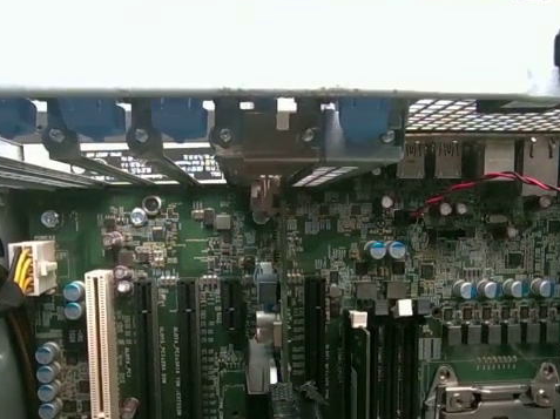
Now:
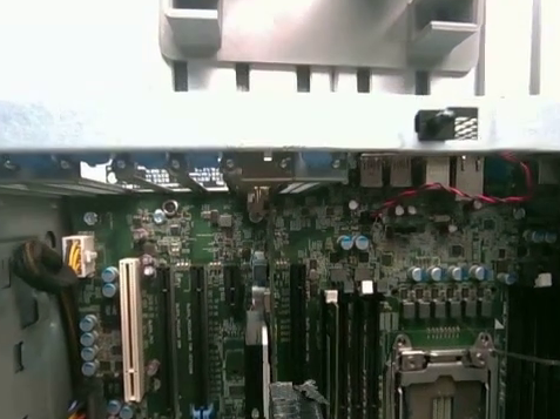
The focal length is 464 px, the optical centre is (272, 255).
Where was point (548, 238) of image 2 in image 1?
out of view
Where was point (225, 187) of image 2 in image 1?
[223, 179]
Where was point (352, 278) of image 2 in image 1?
[384, 295]
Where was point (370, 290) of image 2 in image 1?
[409, 311]
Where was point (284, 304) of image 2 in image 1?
[297, 328]
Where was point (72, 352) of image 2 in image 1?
[27, 389]
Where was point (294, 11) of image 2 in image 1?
out of view
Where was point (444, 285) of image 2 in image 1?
[498, 303]
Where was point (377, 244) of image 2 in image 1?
[415, 252]
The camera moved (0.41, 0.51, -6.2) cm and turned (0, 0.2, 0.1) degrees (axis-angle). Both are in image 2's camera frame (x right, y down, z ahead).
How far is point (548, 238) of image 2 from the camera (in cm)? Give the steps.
Match in image 1: out of view, so can't triangulate
Depth by eye ≈ 29.3 cm
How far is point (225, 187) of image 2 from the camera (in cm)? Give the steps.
Match in image 1: (223, 179)
Lens distortion: small
With the camera's turn undone = (223, 179) rotated by (0, -0.2, -0.1) degrees = (221, 179)
Shift in y = 179 − 187 = -8 px, too small to triangulate
Depth by eye ≈ 27.5 cm
